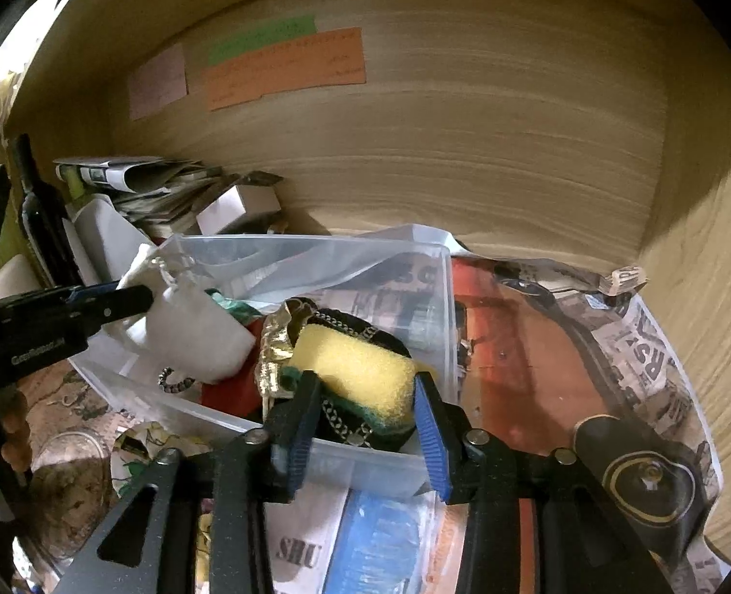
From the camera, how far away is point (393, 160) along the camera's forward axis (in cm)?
28.0

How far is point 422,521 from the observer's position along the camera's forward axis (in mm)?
126

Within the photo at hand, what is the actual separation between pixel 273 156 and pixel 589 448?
1.342ft

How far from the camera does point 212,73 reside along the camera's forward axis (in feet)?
0.823

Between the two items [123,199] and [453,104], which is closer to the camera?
[453,104]

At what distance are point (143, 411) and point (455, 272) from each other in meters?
0.318

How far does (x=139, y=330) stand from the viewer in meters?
0.154

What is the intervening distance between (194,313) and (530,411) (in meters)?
0.232

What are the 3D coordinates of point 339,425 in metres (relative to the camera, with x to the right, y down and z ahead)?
(-0.014, 0.071, 0.155)

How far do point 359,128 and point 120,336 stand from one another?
281mm

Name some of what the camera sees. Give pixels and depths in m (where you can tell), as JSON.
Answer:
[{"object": "crumpled gold wrapper", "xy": [274, 348], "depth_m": 0.147}, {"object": "dark bottle", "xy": [42, 215]}, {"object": "wooden back wall", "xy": [467, 133], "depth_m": 0.240}, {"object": "clear plastic box", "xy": [438, 297]}, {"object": "beaded band", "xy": [175, 380]}, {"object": "chain", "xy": [354, 439]}]

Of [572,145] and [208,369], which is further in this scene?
[572,145]

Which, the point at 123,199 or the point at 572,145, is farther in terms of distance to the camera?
the point at 123,199

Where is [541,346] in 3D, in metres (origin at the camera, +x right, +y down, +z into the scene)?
(0.150, 0.041, 0.220)

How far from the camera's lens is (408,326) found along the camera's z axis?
0.252 meters

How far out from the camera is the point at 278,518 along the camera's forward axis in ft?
0.422

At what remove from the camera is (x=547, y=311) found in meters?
0.264

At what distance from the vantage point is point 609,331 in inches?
8.76
